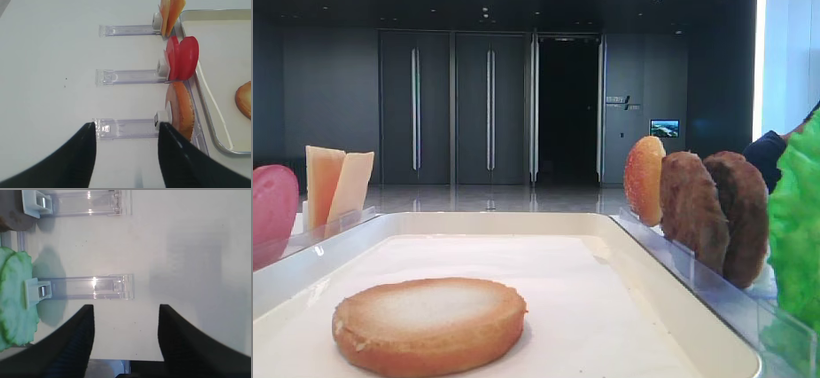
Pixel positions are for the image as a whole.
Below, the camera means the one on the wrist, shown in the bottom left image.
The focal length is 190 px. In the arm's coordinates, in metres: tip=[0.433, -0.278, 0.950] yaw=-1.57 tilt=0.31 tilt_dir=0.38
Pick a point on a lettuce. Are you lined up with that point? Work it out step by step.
Lettuce: at (13, 296)
Spot straight below the gripper: (138, 284)
Offset right in the picture ≈ -0.146 m
Offset up in the picture ≈ -0.008 m
Picture right, in the arm's axes = (cos(yaw), sin(yaw)) = (cos(-1.57), sin(-1.57)) = (0.001, -1.000)
Picture up, in the arm's axes = (-sin(yaw), cos(yaw)) = (1.000, 0.001)
Move = offset right × picture right + offset up × picture up = -0.146 × (0.001, -1.000) + (-0.008) × (1.000, 0.001) = (-0.008, 0.146) m
Target = tip + move = (0.433, -0.278) + (-0.008, 0.146) = (0.425, -0.132) m
Distance to move = √((-0.008)² + 0.146²) = 0.146 m
Lined up (within 0.02 m)? 0.146 ≥ 0.02, so no
